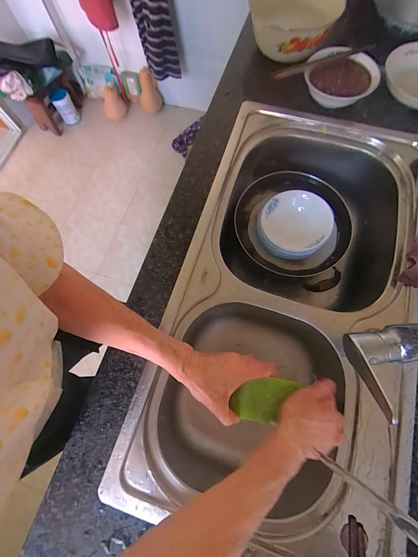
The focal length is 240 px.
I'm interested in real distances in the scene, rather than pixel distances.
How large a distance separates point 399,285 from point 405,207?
0.539ft

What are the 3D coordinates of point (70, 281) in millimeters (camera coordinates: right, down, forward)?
(-155, 4, 270)

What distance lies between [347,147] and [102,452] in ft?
2.380

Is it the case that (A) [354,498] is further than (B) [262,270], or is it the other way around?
(B) [262,270]

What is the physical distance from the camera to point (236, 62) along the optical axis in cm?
58.0

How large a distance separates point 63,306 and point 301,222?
487 mm

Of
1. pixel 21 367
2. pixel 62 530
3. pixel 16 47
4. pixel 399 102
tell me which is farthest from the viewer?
pixel 16 47

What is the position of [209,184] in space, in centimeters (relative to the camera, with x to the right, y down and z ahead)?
(0.0, -18.9, 48.7)

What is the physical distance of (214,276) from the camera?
1.429 feet

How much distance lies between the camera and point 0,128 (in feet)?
4.534

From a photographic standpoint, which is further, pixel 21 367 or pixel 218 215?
pixel 218 215

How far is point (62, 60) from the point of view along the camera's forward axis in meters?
1.139

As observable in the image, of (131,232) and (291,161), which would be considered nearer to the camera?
(291,161)

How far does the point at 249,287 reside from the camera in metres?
0.438

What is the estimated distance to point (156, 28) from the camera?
999 mm

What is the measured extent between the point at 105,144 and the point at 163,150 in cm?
38.2

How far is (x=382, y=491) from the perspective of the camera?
0.335m

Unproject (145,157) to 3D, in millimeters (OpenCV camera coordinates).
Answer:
(-360, -687, 1369)

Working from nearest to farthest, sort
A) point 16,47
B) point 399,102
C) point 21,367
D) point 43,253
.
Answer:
point 21,367 → point 43,253 → point 399,102 → point 16,47

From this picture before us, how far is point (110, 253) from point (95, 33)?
992 mm

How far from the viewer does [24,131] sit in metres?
1.405

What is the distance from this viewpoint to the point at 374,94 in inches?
19.59

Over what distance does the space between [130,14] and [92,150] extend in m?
0.659
